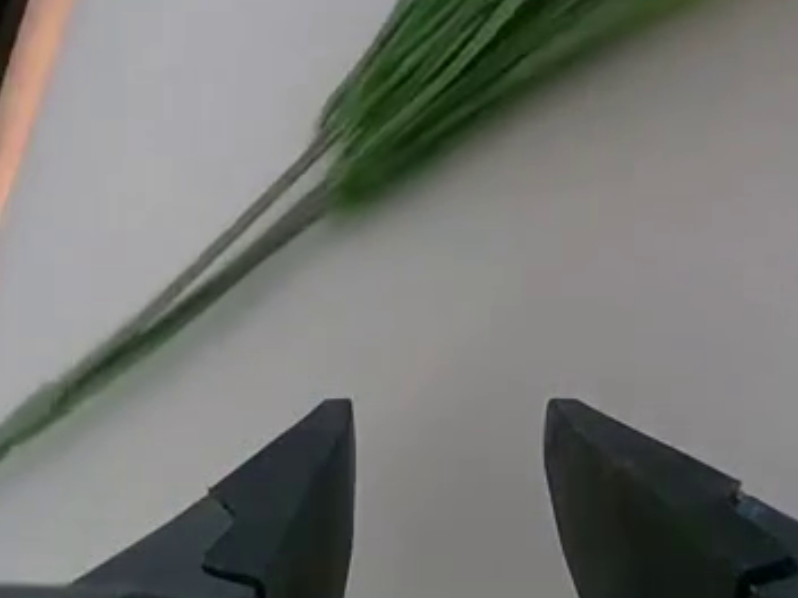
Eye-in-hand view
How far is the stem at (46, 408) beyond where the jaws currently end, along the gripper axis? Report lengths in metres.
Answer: 0.044 metres
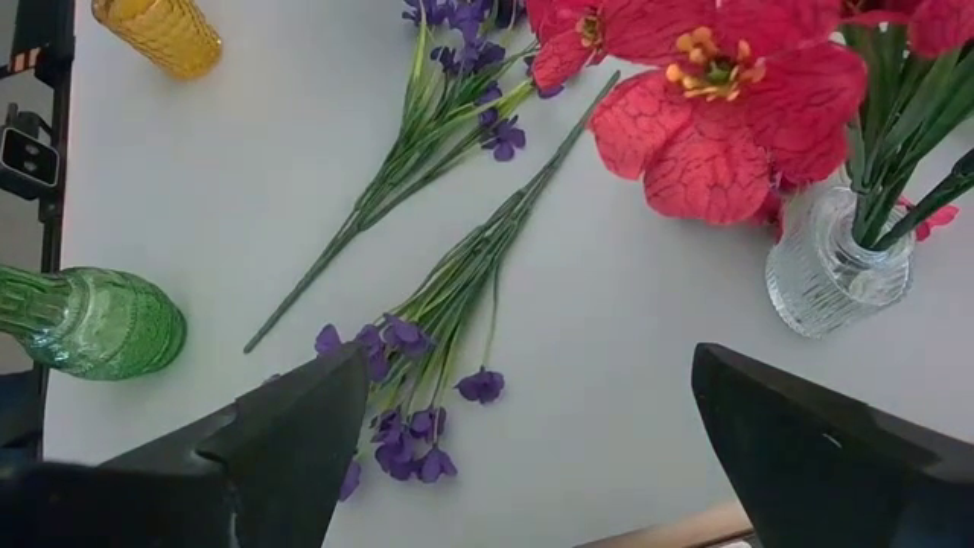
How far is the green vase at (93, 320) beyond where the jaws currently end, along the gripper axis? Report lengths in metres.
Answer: 0.173 metres
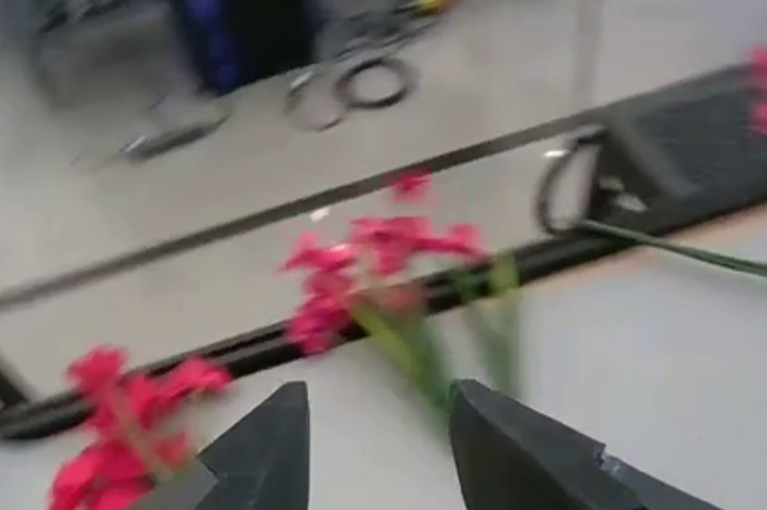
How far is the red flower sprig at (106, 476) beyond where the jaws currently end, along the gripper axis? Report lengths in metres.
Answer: 0.186 metres
